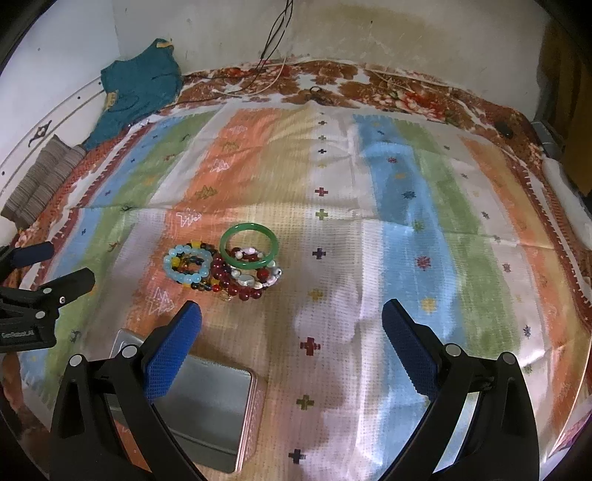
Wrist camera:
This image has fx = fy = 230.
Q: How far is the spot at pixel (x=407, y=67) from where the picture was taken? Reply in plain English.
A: The camera is separated from the spot at pixel (x=407, y=67) by 629 mm.
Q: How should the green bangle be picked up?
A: Grip its rim gently and lift it slowly so it doesn't crack or drag the beads along with it.
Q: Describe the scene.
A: A multicoloured striped cloth covers a bed-like surface, with a patterned reddish-brown fabric around its edges. A pile of beaded bracelets and a smooth ring-shaped bangle lie on it, near a shallow metallic tray. Black gripper jaws reach in from the left and bottom, and cables hang against the pale wall behind.
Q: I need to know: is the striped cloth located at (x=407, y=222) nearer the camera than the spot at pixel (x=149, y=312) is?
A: no
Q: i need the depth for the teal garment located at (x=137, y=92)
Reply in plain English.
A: The teal garment located at (x=137, y=92) lies at roughly 586 mm from the camera.
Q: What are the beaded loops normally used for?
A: They are normally worn around the wrist as jewellery.
